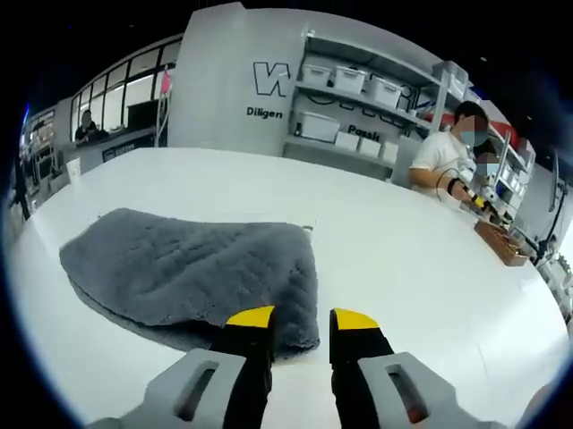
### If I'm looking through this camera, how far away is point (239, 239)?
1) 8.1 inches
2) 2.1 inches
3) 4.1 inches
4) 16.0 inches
1)

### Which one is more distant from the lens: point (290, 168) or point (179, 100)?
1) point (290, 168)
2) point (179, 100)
2)

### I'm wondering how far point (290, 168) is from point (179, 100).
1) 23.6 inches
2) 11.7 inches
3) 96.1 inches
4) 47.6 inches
3)

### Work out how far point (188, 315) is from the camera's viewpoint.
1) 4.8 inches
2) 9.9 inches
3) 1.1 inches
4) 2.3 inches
1)

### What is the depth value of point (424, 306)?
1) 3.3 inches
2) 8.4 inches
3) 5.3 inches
2)

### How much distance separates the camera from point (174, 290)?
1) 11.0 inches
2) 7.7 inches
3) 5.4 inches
3)

